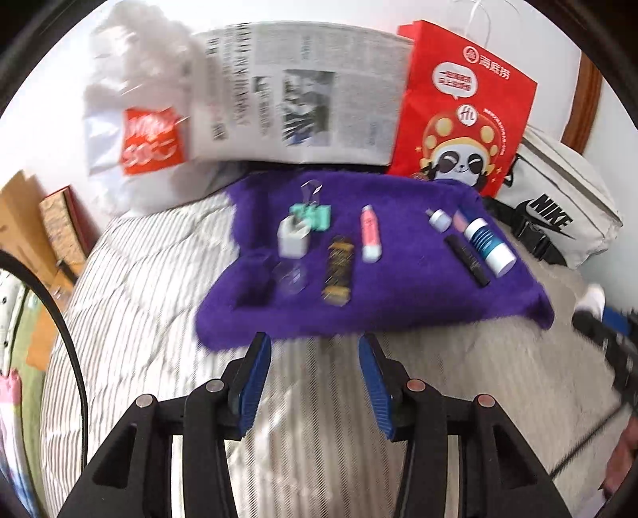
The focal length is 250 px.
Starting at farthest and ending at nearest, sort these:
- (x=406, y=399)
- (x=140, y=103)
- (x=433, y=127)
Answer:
(x=433, y=127), (x=140, y=103), (x=406, y=399)

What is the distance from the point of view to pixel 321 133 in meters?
0.268

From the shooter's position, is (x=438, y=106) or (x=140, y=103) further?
(x=438, y=106)

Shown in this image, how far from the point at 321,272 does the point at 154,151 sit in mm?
229

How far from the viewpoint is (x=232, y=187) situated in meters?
0.275

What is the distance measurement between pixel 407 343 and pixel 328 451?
111mm

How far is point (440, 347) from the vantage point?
7.64 inches

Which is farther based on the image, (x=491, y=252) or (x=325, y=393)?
(x=491, y=252)

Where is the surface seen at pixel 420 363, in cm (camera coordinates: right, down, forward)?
(8.9, 7.4, 18.4)

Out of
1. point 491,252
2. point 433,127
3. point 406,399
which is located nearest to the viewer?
point 406,399

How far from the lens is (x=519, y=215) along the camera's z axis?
12.07 inches

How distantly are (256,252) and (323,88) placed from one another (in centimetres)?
21.9

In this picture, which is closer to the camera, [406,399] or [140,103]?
[406,399]

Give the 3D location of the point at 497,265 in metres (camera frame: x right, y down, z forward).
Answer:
(0.219, -0.012, 0.233)

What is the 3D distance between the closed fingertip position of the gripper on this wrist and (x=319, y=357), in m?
0.063

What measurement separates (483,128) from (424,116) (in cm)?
10.5

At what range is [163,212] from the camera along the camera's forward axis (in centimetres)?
29.1

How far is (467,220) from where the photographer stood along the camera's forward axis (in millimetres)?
276

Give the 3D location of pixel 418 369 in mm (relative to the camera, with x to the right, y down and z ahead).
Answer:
(86, 78, 181)

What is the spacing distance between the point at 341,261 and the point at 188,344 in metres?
0.159

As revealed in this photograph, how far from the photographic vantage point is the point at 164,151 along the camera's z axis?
0.205 meters

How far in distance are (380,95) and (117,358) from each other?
413mm

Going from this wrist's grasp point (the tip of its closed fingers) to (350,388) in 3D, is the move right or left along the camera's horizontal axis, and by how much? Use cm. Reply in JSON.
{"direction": "right", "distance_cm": 2.7}

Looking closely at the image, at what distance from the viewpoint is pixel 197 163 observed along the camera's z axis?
0.252 metres

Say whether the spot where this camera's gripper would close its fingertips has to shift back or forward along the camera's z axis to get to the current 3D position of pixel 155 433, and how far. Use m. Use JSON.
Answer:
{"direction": "back", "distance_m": 0.078}

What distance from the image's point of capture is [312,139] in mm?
268

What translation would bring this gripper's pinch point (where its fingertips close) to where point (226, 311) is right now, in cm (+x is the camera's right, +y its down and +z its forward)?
(-6.2, -1.0, 3.2)
